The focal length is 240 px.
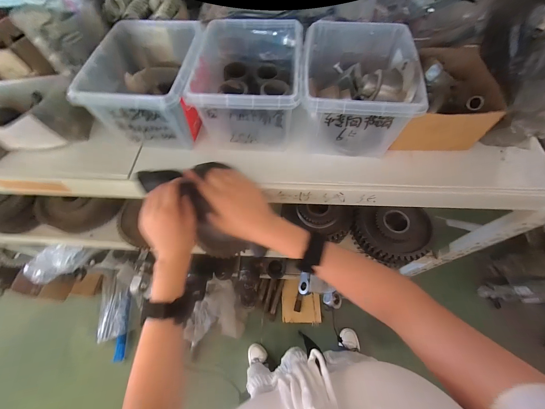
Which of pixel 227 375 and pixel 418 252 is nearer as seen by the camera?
pixel 418 252

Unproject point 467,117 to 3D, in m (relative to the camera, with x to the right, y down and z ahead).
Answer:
(0.278, -0.124, 0.349)

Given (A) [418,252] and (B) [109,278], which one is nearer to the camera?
(A) [418,252]

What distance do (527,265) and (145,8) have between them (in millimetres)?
1714

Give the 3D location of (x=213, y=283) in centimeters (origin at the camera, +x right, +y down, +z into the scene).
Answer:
(-30.6, 41.1, 126.2)

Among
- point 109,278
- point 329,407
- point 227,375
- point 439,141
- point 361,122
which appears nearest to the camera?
point 329,407

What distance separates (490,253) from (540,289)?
0.780ft

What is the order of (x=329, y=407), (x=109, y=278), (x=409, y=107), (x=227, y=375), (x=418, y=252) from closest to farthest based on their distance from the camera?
(x=329, y=407) < (x=409, y=107) < (x=418, y=252) < (x=227, y=375) < (x=109, y=278)

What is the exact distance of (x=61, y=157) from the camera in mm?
472

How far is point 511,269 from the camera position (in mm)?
1198

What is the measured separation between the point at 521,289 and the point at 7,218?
199.0cm

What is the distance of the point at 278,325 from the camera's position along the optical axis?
125.8 cm

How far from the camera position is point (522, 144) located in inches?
14.88

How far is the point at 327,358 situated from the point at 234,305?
90.3 cm

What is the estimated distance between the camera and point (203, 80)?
0.436m

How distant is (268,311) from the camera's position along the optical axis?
1.276 m

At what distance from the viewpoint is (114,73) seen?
1.420ft

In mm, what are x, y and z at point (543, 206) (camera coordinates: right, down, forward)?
(448, 4, 404)

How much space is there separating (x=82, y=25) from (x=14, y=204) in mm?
628

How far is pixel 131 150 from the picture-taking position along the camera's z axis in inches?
17.94

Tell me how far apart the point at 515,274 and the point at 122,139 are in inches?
66.46

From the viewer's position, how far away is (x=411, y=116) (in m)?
0.322
